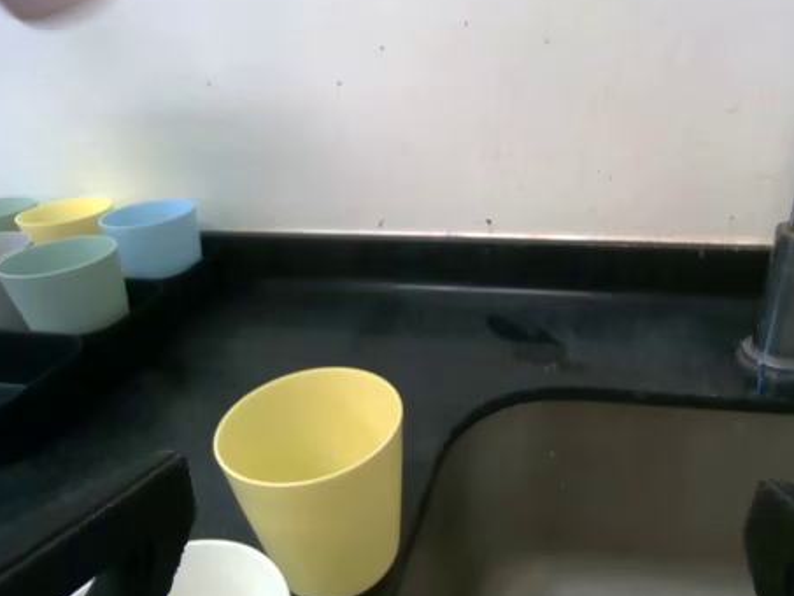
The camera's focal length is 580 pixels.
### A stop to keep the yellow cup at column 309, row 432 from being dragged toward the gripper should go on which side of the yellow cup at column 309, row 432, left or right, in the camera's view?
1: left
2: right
2

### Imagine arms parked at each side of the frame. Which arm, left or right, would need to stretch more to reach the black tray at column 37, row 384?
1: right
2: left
1

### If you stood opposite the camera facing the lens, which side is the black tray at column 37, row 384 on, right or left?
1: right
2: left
1

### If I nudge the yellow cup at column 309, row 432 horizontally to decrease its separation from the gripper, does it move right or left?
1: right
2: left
1

